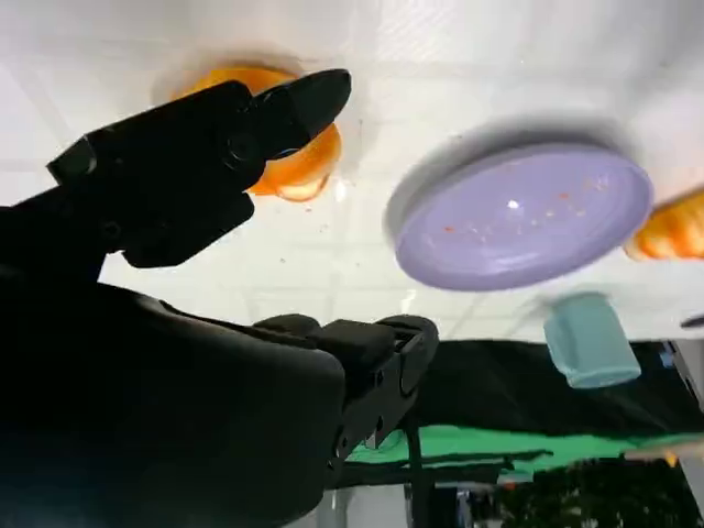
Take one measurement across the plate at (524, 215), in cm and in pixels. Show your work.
True size ≈ 19.2 cm
Edges: (396, 255), (647, 178)
Apparent size = √((647 - 396)² + (255 - 178)²) = 263 px
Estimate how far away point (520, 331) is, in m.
0.612
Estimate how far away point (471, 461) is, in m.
1.097
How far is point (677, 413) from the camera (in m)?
0.949
